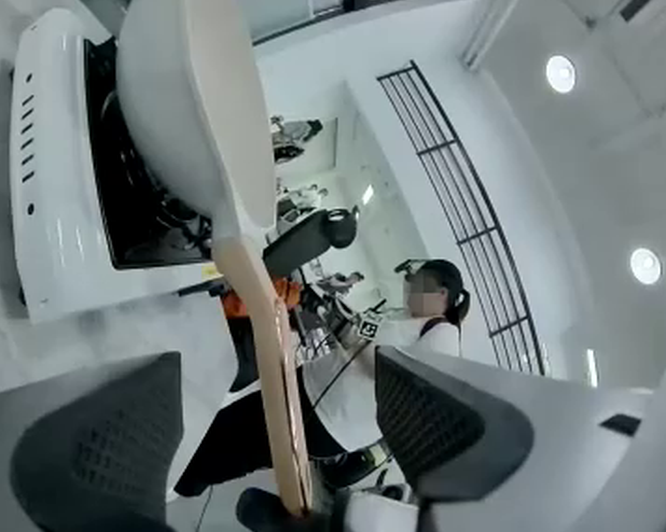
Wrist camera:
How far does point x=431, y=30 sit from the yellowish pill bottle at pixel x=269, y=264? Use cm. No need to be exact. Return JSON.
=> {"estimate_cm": null}
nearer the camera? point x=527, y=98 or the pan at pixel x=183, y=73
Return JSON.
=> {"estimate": "pan at pixel x=183, y=73"}
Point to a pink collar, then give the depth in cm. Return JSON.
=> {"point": null, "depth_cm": null}
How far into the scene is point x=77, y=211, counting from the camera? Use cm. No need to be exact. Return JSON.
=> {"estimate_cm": 13}
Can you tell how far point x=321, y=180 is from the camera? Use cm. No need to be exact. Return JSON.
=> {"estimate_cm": 688}
